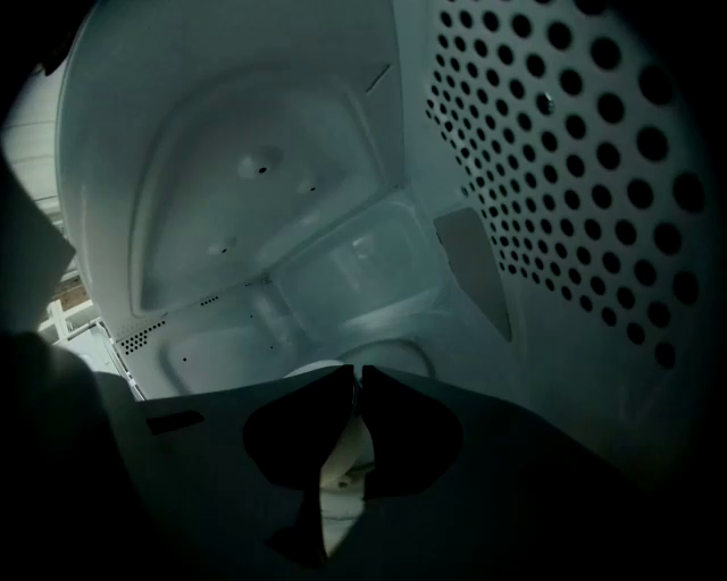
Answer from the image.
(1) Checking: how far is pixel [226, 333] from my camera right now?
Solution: Approximately 21.5 centimetres.
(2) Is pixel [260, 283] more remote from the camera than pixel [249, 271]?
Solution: Yes.
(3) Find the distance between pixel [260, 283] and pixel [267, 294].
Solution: Approximately 2.5 centimetres.
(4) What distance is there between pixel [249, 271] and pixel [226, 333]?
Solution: Approximately 10.0 centimetres.
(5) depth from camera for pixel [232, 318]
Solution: Approximately 23.0 centimetres.
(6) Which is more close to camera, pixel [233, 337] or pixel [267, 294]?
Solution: Pixel [233, 337].
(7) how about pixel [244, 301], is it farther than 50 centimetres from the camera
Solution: No.
